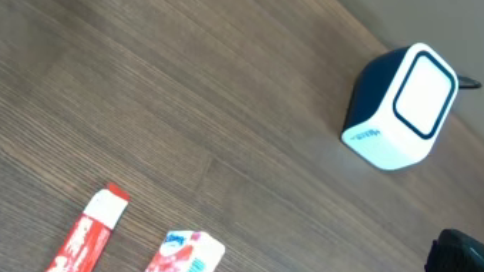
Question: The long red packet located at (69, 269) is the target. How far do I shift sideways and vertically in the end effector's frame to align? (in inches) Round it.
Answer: 4 inches to the left / 7 inches down.

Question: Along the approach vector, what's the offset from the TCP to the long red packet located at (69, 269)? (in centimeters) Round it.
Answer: 17 centimeters.

